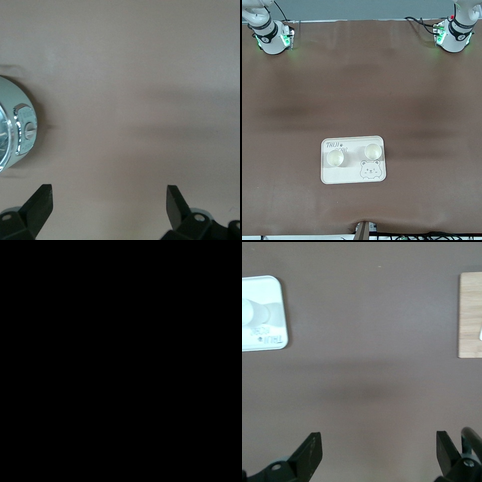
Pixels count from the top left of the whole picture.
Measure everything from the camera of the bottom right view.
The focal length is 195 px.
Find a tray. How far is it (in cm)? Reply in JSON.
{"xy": [272, 337], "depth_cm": 61.1}
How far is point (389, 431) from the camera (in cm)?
63.3
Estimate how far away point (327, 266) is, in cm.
57.1
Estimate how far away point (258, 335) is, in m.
0.614
